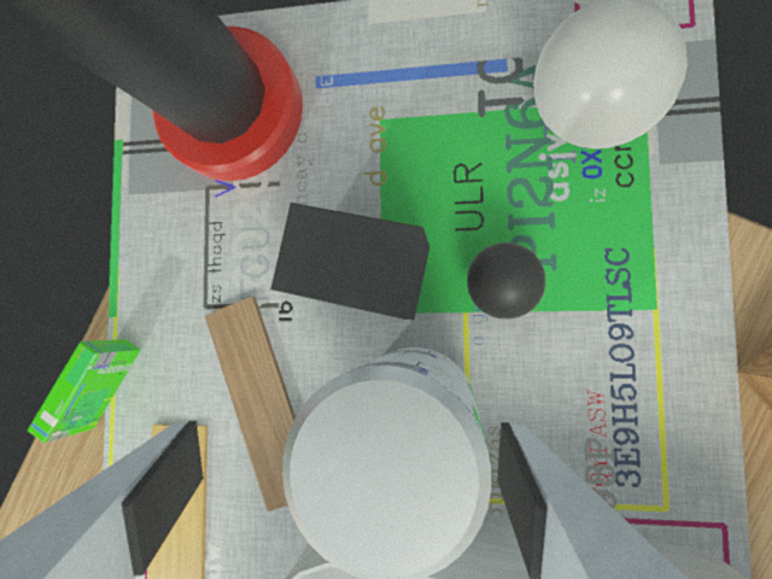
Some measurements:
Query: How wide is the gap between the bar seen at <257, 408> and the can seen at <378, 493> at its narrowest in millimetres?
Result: 36 millimetres
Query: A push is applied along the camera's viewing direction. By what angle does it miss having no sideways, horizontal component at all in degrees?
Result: 10°
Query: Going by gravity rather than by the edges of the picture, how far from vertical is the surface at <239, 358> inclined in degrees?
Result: 90°
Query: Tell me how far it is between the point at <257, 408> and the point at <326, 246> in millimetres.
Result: 115 millimetres
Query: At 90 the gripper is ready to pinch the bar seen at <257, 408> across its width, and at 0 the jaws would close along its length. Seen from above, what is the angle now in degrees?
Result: 69°
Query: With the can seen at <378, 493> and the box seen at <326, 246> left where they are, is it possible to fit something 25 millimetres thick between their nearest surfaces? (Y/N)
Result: N
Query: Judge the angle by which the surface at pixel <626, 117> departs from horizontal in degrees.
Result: 61°
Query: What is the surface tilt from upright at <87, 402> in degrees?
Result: 0°
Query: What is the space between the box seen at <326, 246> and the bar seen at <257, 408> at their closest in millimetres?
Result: 31 millimetres
